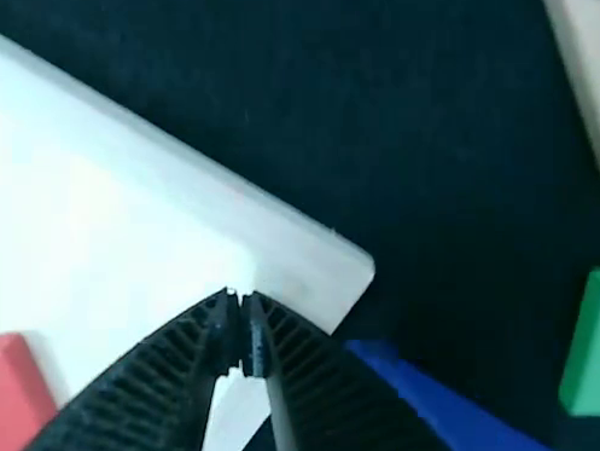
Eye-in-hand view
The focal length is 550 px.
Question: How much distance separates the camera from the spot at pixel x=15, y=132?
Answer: roughly 0.117 m

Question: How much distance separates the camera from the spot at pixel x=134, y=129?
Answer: roughly 0.117 m

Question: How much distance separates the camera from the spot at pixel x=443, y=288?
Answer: roughly 0.136 m

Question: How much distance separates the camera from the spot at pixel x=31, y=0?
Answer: roughly 0.108 m

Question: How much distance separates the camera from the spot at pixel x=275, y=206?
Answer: roughly 0.125 m

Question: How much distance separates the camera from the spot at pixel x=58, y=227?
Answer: roughly 0.125 m

